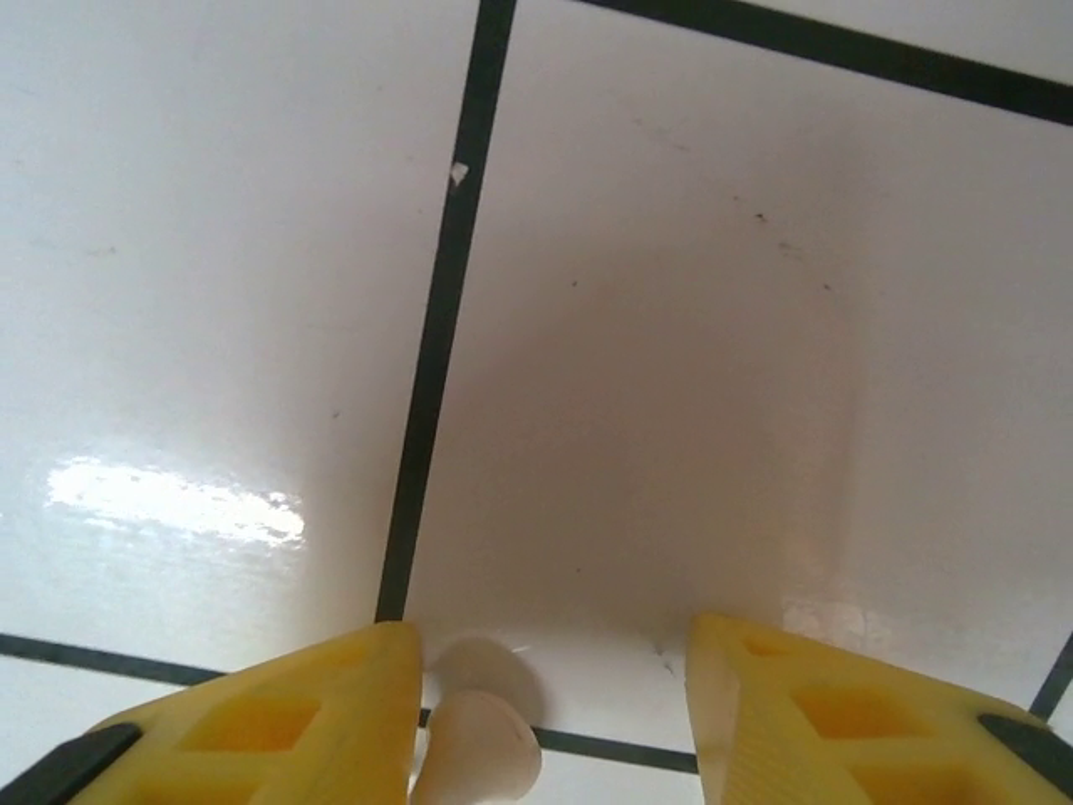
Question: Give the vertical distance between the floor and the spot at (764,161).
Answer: 0.0 inches

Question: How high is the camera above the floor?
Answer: 3.2 inches

